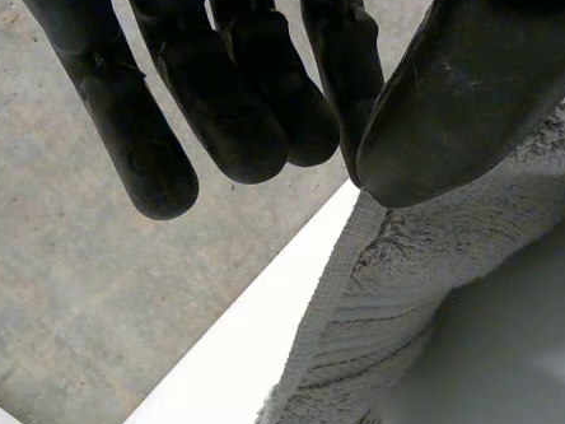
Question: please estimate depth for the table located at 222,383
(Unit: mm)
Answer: 462 mm.

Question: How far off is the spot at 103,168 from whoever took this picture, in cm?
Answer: 59.2 cm.

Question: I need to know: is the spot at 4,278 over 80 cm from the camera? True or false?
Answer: False.

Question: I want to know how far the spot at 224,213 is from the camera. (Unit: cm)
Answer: 62.7 cm.

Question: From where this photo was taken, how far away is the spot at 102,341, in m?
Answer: 0.601 m.

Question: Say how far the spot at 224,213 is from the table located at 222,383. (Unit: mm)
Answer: 227 mm.

